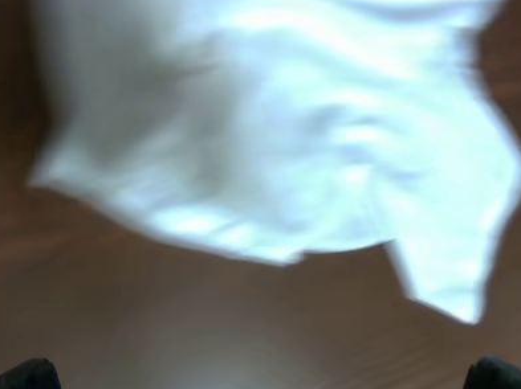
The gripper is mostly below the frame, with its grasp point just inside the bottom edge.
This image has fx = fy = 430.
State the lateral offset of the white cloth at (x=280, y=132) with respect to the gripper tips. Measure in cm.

1.1 cm right

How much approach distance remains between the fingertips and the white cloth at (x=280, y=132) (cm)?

Roughly 21.8 cm

